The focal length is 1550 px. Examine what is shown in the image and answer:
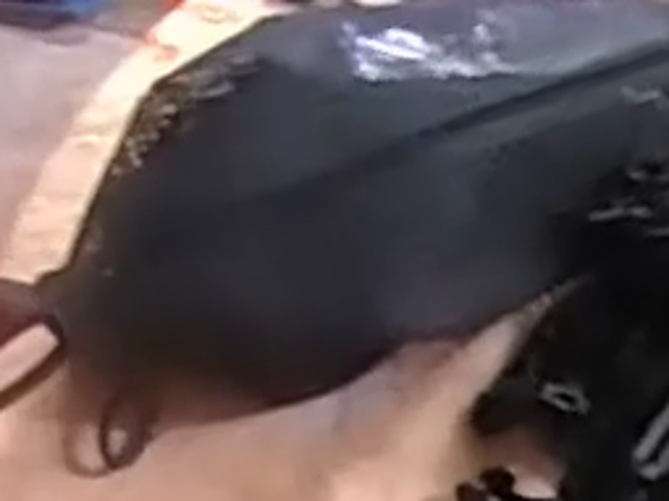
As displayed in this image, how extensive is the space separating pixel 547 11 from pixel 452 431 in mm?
181

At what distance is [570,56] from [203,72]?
0.404ft

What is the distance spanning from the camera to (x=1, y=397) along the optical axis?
0.438 meters

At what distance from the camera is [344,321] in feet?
1.475

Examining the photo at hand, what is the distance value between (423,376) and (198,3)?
0.778ft

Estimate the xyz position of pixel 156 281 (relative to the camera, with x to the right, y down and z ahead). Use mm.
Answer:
(-50, 9, 438)

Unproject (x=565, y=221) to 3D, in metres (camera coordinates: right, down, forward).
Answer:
(0.072, -0.009, 0.482)

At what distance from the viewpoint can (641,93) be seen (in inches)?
19.52

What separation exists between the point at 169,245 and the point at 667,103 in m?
0.173

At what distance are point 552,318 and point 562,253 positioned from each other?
0.069ft

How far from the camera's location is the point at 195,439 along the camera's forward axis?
0.446 metres

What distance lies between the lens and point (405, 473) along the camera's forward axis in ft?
1.429

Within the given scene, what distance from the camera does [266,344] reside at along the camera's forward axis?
1.473 ft

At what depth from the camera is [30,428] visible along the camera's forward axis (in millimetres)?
444

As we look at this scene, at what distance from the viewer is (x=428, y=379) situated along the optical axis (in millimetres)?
462

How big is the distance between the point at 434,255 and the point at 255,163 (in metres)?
0.060

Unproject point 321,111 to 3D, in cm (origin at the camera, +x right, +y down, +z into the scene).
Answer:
(-0.4, -4.1, 45.8)

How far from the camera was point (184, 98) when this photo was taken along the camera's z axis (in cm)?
48.4
